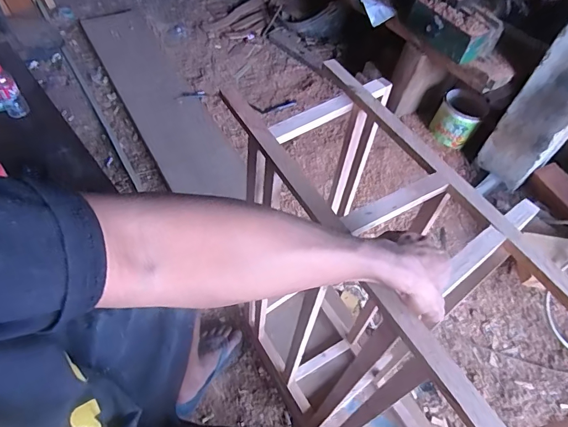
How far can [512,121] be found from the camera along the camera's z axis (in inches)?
55.32

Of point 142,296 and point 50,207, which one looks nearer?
point 50,207

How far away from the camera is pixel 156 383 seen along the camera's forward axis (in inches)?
22.77

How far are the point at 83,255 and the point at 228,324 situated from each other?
969 mm

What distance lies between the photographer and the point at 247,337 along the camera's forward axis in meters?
1.105

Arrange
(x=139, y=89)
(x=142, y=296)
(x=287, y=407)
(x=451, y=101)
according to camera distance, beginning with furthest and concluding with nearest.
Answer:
(x=139, y=89)
(x=451, y=101)
(x=287, y=407)
(x=142, y=296)

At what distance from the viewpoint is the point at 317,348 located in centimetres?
107.0

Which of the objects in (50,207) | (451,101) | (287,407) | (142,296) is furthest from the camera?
(451,101)

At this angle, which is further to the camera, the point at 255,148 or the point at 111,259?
the point at 255,148

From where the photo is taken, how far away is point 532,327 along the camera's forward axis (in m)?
1.222

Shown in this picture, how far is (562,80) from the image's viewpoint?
1223 mm

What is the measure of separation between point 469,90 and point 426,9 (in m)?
0.424

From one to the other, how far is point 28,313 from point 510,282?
1.419 metres

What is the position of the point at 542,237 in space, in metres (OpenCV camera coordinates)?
(0.832, 0.076, 1.307)

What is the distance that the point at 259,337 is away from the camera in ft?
3.469

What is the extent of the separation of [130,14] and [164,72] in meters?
0.488

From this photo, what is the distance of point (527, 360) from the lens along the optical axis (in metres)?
1.165

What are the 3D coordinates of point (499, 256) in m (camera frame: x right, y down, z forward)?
(0.277, 0.055, 0.521)

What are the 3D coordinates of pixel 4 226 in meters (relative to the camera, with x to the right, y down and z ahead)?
(-0.124, 0.006, 0.181)

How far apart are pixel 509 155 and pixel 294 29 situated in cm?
120.0

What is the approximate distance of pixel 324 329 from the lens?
1109 millimetres

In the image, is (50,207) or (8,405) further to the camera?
(8,405)

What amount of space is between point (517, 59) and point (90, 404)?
5.842ft
